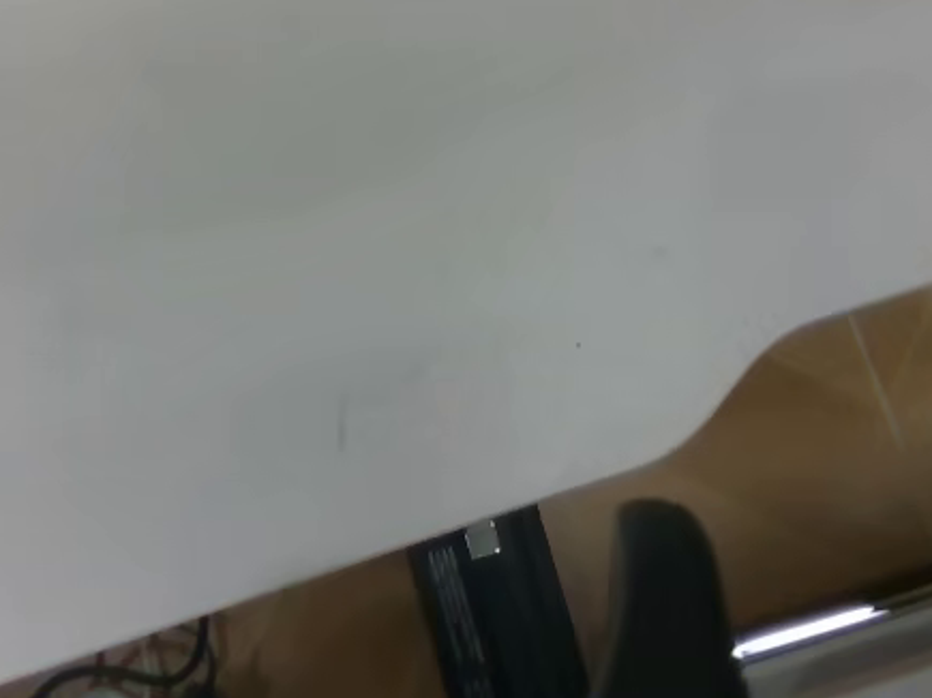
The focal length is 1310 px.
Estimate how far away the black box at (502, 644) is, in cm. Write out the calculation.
Real span ~ 10.9 cm
Opposite edges: (438, 664), (573, 624)
Span in the image = sqrt((573 - 438)**2 + (664 - 624)**2) = 141 px
Distance = focal length * real span / span in the image = 1310 * 10.9 / 141 = 101.3 cm
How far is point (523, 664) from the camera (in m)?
1.012
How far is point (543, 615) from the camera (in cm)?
101.7
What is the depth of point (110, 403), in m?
0.396
